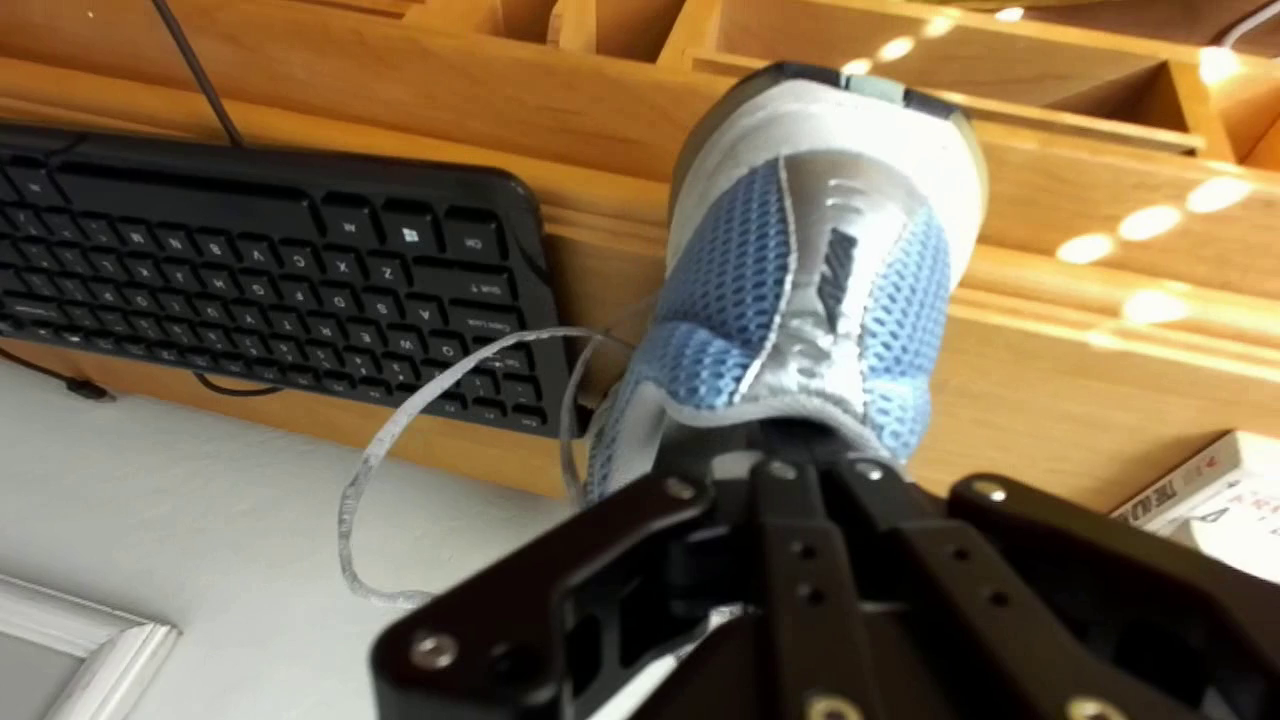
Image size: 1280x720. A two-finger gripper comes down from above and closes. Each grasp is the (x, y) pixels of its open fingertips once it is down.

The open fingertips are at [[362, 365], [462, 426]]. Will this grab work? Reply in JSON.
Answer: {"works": true}

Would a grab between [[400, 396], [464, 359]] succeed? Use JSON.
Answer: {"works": false, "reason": "finger_hits_object"}

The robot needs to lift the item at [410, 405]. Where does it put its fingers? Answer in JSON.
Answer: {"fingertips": [[395, 364], [452, 404]]}

